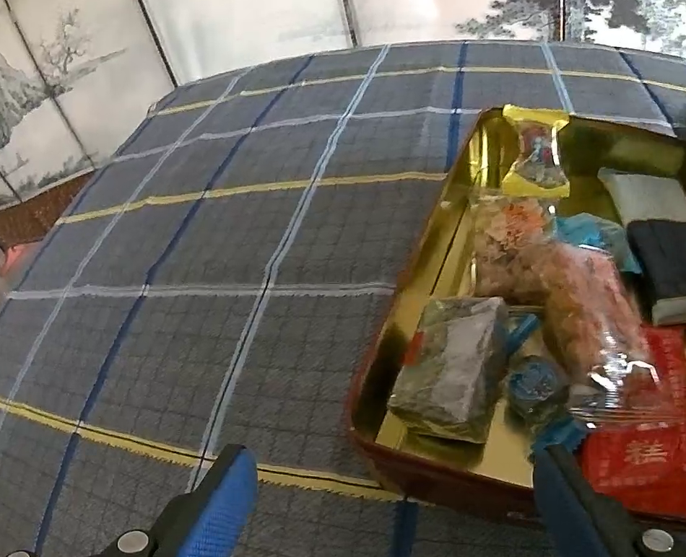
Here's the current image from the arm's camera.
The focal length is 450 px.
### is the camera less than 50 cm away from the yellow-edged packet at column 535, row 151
yes

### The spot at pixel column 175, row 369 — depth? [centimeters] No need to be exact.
approx. 25 cm

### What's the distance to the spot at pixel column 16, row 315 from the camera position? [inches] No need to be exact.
approx. 13 in

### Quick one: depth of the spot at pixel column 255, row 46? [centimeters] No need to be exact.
approx. 102 cm

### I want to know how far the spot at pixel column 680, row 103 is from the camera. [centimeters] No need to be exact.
approx. 34 cm

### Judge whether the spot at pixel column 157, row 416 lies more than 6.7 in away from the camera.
yes

